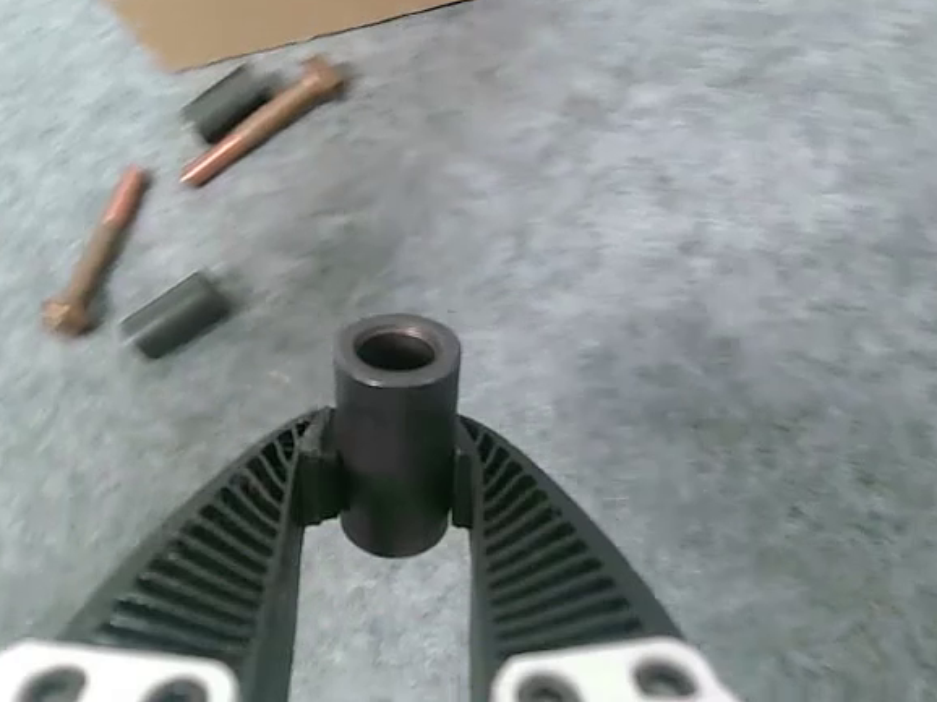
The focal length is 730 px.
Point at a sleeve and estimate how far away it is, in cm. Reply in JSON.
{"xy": [397, 412], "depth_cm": 10.8}
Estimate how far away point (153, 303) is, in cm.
25.7
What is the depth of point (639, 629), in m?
0.081
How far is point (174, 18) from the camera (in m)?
0.295
